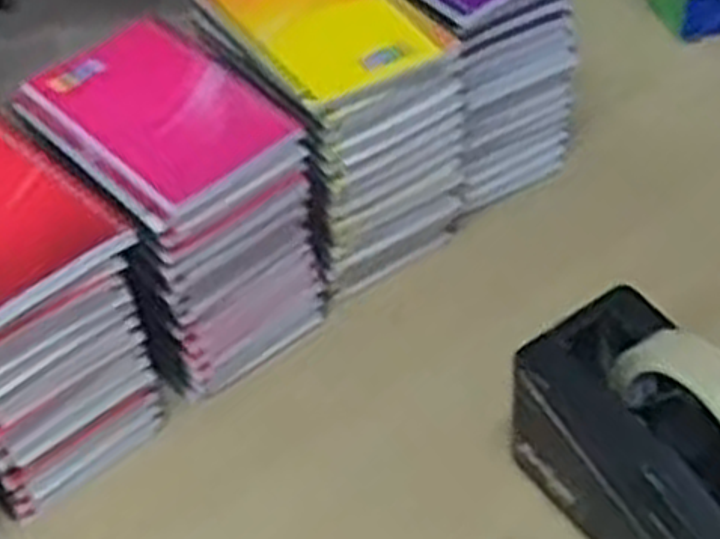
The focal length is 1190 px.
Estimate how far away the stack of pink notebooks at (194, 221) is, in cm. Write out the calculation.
Opposite edges: (111, 35), (286, 348)
Real size ≈ 19.6 cm
Size in the image = sqrt((286 - 111)^2 + (348 - 35)^2) = 359 px
Distance from the camera = focal length * real size / size in the image = 1190 * 19.6 / 359 = 65.0 cm
